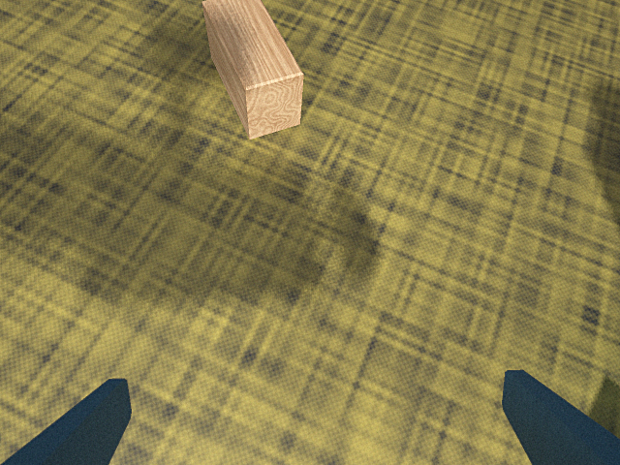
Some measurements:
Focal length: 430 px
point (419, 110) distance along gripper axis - 17.2cm.
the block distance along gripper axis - 12.9cm.
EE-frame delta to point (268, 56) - Left 2.2cm; up 10.2cm; forward 13.3cm.
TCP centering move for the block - Left 2.9cm; up 9.7cm.
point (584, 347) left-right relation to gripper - Right.
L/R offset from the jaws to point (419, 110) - Right 6.6cm.
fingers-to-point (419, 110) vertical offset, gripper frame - Up 7.6cm.
